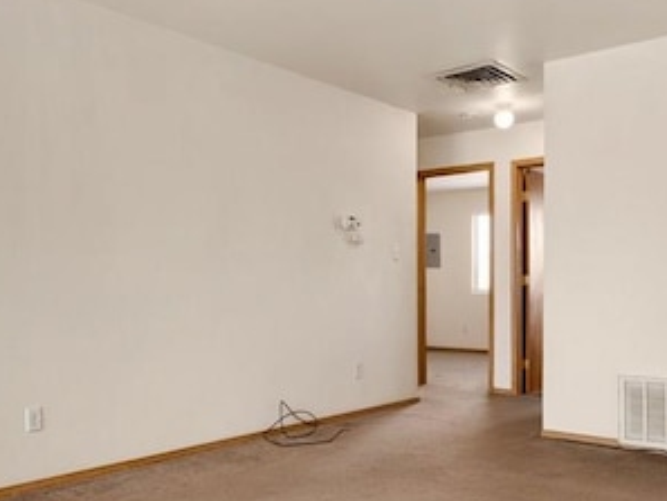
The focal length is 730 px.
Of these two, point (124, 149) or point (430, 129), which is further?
point (430, 129)

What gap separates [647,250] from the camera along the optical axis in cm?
452

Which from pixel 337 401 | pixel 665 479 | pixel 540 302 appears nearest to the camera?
pixel 665 479

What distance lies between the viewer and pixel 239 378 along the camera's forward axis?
477 cm

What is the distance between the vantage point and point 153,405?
4.24 meters

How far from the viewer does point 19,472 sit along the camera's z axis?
3.60 meters

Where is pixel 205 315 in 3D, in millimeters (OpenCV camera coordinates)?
(-802, 420, 4564)

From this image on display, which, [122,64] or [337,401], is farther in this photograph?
[337,401]

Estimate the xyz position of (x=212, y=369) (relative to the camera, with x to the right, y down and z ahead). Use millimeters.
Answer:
(-769, 767, 4595)

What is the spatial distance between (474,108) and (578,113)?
159 centimetres

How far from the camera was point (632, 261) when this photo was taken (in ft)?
15.0

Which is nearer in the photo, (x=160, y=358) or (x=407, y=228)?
(x=160, y=358)

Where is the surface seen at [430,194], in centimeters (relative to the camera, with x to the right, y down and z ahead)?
(147, -82, 1105)

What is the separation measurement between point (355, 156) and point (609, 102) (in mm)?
1981

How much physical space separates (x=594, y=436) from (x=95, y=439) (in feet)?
10.2

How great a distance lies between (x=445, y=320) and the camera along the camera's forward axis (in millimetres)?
10925

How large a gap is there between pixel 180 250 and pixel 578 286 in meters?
2.60

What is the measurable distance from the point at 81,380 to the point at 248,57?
2.41 metres

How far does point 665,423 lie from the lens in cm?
433

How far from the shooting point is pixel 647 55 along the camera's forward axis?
15.1 ft

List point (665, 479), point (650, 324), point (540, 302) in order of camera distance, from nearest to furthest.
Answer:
point (665, 479) → point (650, 324) → point (540, 302)

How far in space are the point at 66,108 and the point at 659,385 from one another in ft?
12.4

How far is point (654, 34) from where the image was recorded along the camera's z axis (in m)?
4.50
